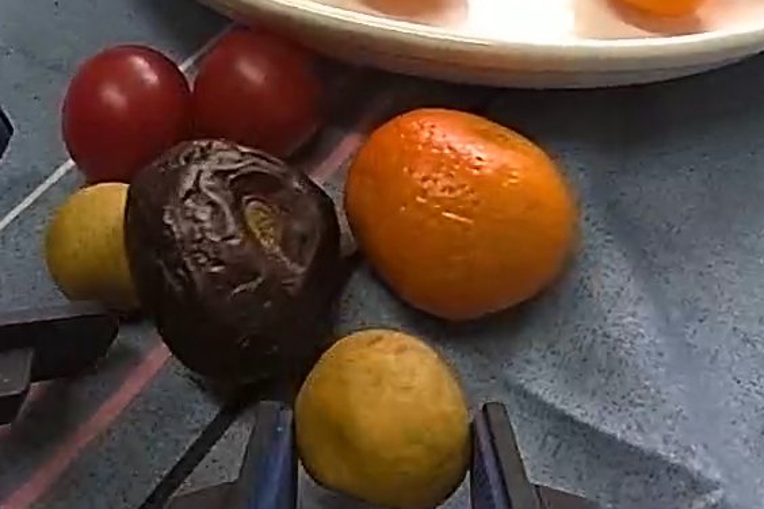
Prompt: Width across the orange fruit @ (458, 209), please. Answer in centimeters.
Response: around 3.8 cm

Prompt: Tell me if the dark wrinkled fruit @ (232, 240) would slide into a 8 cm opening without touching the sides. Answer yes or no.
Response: yes

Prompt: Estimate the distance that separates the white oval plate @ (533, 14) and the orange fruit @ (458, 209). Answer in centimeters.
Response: around 8.9 cm

